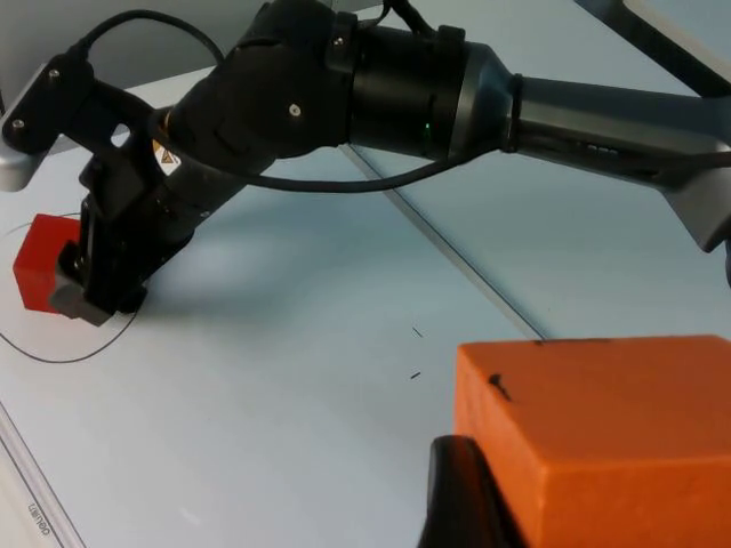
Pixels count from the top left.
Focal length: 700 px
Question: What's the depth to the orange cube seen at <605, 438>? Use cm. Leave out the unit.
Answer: 8.6

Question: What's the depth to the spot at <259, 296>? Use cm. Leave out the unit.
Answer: 56.1

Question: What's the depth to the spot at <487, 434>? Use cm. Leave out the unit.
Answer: 10.3

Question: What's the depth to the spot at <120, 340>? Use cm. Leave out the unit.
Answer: 51.1

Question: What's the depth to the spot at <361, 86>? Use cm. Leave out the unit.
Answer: 33.3

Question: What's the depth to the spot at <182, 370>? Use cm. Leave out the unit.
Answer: 50.6

